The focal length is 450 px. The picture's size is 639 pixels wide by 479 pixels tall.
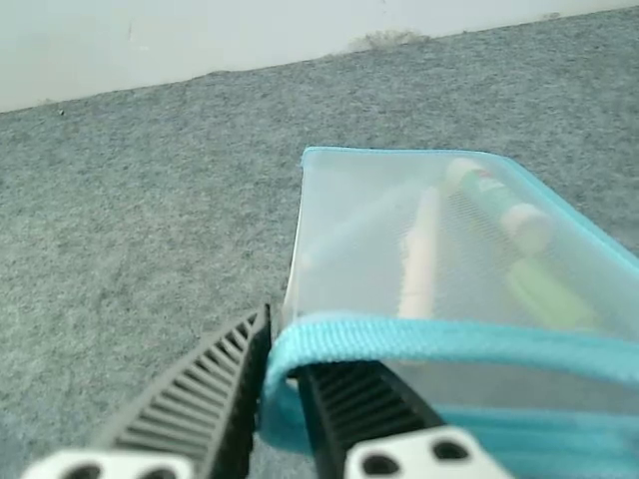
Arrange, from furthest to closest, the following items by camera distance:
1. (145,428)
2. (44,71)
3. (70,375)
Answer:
(44,71) > (70,375) > (145,428)

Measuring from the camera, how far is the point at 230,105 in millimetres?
387

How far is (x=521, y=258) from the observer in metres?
0.21

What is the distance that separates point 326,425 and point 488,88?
33.3 centimetres

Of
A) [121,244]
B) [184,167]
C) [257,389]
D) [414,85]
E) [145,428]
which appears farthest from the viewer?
[414,85]

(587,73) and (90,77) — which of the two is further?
(90,77)

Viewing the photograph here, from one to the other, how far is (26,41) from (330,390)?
1.460 feet

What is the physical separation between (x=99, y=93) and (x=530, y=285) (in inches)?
16.26

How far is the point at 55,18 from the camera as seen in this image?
1.261 ft

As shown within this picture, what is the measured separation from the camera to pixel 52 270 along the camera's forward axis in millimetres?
277

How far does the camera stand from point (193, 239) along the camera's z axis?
28.0 cm

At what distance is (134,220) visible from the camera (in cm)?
30.0

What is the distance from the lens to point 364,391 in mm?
96

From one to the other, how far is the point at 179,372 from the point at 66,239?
0.24 metres

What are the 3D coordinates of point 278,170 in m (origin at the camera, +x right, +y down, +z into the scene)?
(-0.028, -0.050, 0.317)

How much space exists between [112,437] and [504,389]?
14.4 cm

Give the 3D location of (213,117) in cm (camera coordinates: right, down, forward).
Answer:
(-8.7, -10.3, 37.7)

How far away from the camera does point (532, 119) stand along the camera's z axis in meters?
0.32

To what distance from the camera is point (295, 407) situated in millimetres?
114

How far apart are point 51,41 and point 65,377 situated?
317 mm

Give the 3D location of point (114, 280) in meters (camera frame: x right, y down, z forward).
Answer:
(-0.119, 0.024, 0.265)

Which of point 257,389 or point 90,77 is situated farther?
point 90,77

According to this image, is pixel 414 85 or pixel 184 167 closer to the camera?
pixel 184 167
